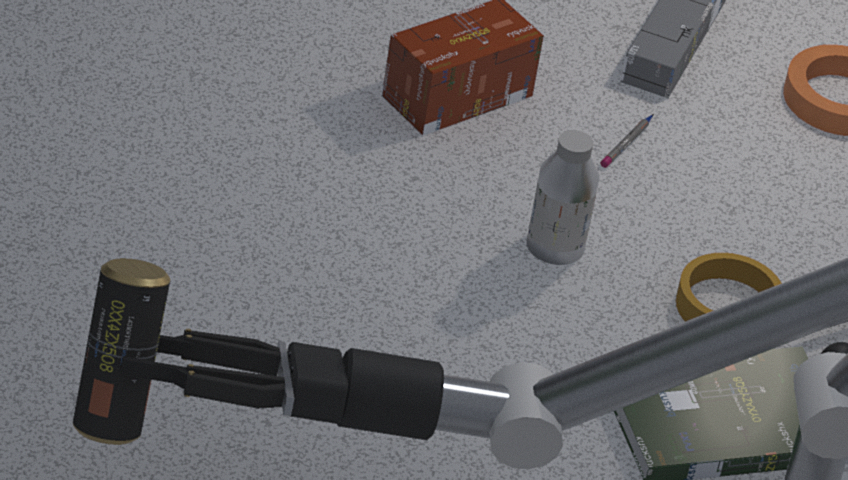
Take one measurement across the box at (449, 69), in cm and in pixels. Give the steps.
Real size ≈ 15.6 cm
Edge pixels: (382, 93), (543, 37)
Size in the image = √((543 − 382)² + (93 − 37)²) = 170 px
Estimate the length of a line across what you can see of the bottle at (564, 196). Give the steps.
Real size ≈ 5.0 cm
Edge pixels: (536, 191), (593, 202)
Size in the image = √((593 − 536)² + (202 − 191)²) = 58 px
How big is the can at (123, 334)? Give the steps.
Real size ≈ 14.0 cm
Edge pixels: (103, 443), (138, 260)
Size in the image = √((138 − 103)² + (443 − 260)²) = 186 px
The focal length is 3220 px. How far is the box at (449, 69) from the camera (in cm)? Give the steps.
Depth = focal length × real size ÷ size in the image = 3220 × 15.6 ÷ 170 = 295.5 cm
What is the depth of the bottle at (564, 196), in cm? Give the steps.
Depth = focal length × real size ÷ size in the image = 3220 × 5.0 ÷ 58 = 277.6 cm
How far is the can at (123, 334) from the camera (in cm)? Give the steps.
Depth = focal length × real size ÷ size in the image = 3220 × 14.0 ÷ 186 = 242.4 cm
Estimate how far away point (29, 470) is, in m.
2.537
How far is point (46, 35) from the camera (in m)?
2.963
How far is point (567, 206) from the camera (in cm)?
276.2
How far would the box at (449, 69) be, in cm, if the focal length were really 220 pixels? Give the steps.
Depth = focal length × real size ÷ size in the image = 220 × 15.6 ÷ 170 = 20.2 cm
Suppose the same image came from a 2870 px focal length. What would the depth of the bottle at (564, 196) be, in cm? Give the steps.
Depth = focal length × real size ÷ size in the image = 2870 × 5.0 ÷ 58 = 247.4 cm
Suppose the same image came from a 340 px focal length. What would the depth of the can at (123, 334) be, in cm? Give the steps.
Depth = focal length × real size ÷ size in the image = 340 × 14.0 ÷ 186 = 25.6 cm
